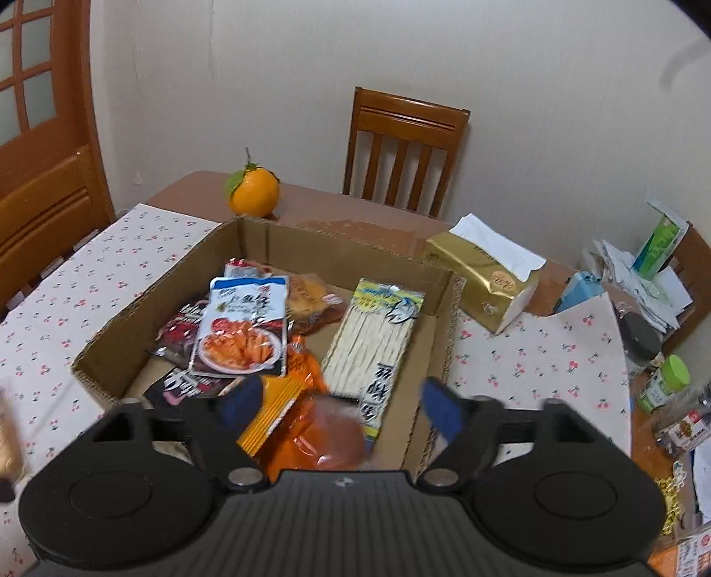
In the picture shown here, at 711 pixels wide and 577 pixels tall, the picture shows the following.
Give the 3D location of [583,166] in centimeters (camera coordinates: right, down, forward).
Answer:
(85.8, -49.3, 87.6)

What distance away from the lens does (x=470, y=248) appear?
0.379 m

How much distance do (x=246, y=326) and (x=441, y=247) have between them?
0.793 ft

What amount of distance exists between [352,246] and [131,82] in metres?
1.740

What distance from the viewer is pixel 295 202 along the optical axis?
1.779 ft

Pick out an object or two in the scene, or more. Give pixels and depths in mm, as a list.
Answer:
- orange packs (284, 399): 205 mm
- gold tissue pack (484, 279): 346 mm

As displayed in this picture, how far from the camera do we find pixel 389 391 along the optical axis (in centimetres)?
26.0

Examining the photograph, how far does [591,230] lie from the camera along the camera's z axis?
100.5 cm

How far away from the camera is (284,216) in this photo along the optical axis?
1.656 feet

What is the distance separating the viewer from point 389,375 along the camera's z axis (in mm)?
267

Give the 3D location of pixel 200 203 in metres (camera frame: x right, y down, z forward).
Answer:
(-0.250, -0.175, 0.517)

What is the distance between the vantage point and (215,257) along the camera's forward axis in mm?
338

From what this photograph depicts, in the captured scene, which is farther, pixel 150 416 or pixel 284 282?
pixel 284 282

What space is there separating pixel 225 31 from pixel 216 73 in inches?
7.75

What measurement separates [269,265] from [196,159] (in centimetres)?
134.6

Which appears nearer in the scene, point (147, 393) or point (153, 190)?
point (147, 393)

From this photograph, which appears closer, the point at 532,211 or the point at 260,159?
the point at 532,211

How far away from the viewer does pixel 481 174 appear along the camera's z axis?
105.4 cm
